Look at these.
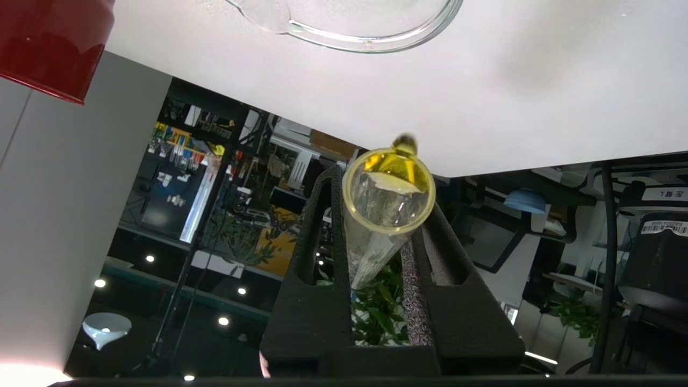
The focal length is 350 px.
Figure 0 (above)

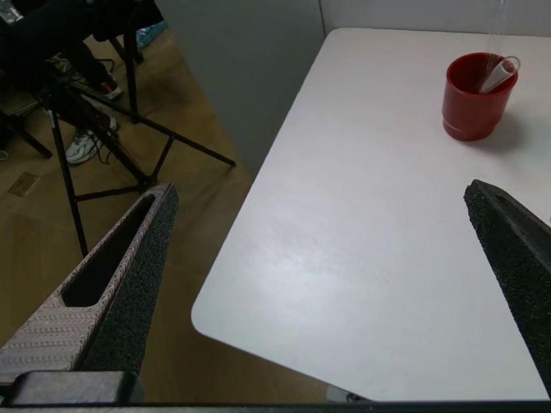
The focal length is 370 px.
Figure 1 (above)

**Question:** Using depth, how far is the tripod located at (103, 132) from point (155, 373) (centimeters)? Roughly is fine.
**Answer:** It comes to 89 centimeters.

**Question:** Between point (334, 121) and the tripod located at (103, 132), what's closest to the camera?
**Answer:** Looks like point (334, 121).

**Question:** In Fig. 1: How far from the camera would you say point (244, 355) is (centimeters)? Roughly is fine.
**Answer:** Roughly 122 centimeters from the viewpoint.

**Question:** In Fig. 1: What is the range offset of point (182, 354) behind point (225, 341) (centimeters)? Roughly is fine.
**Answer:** Point (182, 354) sits 82 centimeters further back.

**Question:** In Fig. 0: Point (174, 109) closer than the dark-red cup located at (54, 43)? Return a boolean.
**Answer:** False

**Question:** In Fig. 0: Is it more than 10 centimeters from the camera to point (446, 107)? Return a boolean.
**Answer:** True

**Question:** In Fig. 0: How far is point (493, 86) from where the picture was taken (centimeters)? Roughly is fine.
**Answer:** It's 20 centimeters away.

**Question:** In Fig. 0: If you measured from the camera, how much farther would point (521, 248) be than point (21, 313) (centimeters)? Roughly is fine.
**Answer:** 184 centimeters.

